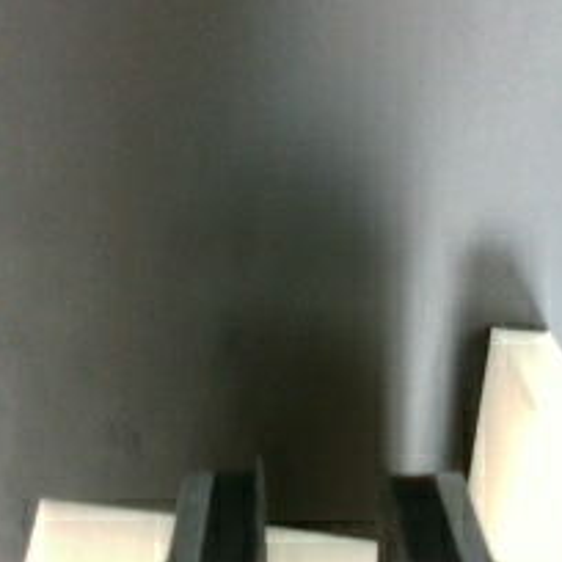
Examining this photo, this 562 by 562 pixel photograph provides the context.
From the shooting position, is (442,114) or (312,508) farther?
(312,508)

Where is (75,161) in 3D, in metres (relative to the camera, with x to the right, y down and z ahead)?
(-0.062, -0.020, 0.133)

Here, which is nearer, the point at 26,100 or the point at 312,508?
the point at 26,100

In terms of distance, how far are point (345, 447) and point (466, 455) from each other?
0.044 m

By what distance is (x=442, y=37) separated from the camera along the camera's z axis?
4.91 inches

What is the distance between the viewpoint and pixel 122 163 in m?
0.133

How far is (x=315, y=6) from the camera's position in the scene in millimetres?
123

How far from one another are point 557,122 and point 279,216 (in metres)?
0.086

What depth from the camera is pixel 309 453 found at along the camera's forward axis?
0.157m

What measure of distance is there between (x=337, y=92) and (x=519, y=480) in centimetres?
8.4

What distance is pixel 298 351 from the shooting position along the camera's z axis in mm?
148

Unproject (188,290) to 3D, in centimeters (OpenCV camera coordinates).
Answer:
(-3.0, 0.2, 14.3)

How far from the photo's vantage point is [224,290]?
143 mm

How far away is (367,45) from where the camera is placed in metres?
0.125

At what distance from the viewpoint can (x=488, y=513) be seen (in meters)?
0.145

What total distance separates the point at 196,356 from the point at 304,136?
0.056 metres

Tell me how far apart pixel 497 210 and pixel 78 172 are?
0.130 meters

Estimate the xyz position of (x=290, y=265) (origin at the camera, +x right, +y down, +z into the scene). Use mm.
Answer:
(3, -3, 141)

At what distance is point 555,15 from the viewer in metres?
0.123

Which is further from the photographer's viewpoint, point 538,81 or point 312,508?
point 312,508

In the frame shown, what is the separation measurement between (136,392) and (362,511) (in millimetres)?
85
